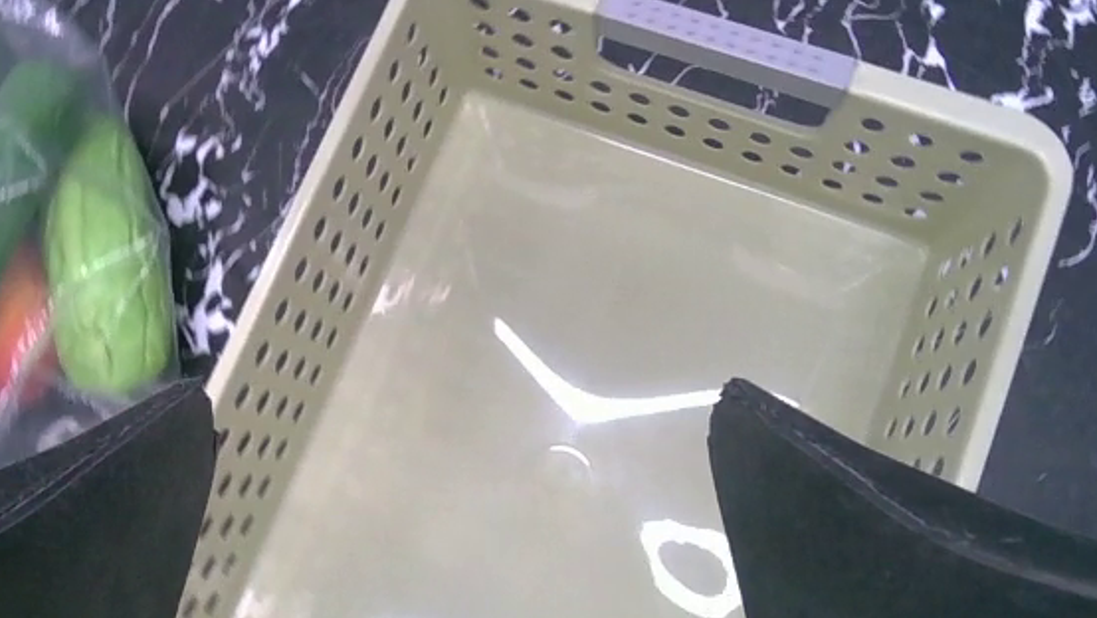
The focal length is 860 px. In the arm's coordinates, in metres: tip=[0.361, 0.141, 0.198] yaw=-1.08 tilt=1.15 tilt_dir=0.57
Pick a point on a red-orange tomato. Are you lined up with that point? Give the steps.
Red-orange tomato: pixel (16, 321)
Spot straight below the gripper: (539, 466)
Offset right in the picture ~ -0.184 m
Offset up in the picture ~ 0.051 m
Picture right, in the arm's axes = (cos(yaw), sin(yaw)) = (cos(-1.08), sin(-1.08)) = (0.471, -0.882)
Picture up, in the arm's axes = (-sin(yaw), cos(yaw)) = (0.882, 0.471)
Move = offset right * picture right + offset up * picture up = -0.184 * (0.471, -0.882) + 0.051 * (0.882, 0.471) = (-0.042, 0.186) m
Target = tip + move = (0.361, 0.141) + (-0.042, 0.186) = (0.319, 0.327) m
Distance to move = sqrt((-0.042)**2 + 0.186**2) = 0.191 m
Lined up (within 0.02 m)? 0.191 >= 0.02, so no
